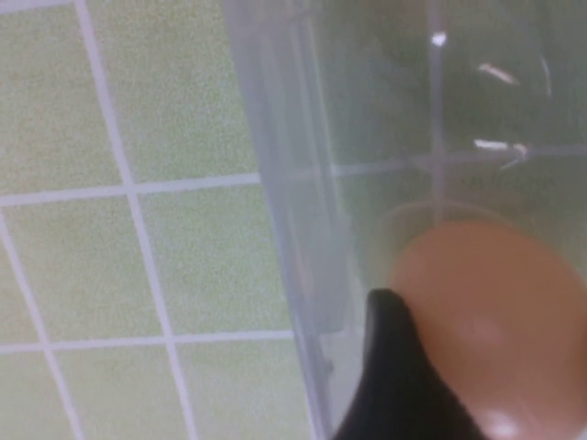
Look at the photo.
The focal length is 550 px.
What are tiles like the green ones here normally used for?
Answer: Covering floors or walls
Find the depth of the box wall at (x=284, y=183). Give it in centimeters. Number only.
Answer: 14.6
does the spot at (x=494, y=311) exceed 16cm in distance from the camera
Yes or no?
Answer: no
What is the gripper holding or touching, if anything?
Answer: Looks like a rounded orange-brown object, contact unclear
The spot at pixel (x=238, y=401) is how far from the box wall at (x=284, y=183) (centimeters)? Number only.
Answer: 7.5
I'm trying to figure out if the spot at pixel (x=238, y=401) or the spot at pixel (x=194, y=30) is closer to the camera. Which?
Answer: spot at pixel (x=194, y=30)
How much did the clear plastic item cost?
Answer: Can't tell from the photo
